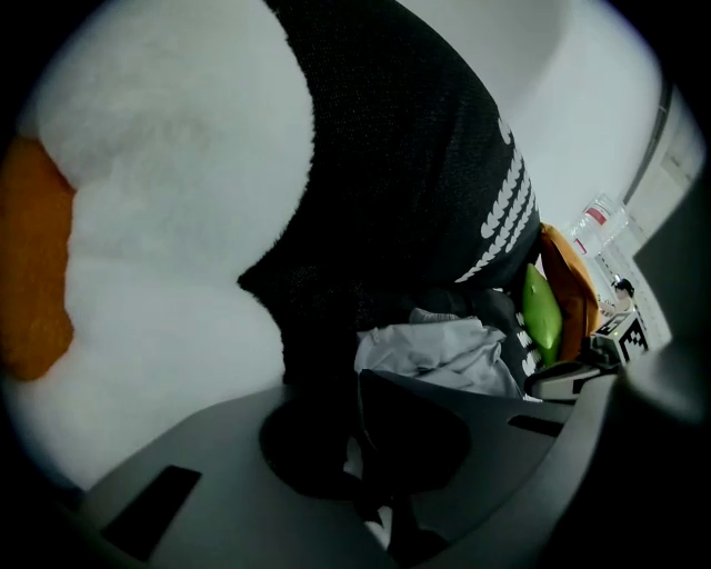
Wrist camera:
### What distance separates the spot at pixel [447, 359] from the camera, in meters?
0.15 meters from the camera.

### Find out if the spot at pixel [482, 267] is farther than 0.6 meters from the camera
no

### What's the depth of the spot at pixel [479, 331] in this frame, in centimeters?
Close to 21 centimeters.

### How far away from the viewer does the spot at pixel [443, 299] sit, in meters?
Somewhere near 0.26 meters.

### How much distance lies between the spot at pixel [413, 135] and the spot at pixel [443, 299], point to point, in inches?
Roughly 9 inches.

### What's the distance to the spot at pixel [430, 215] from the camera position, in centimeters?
Maybe 16 centimeters.

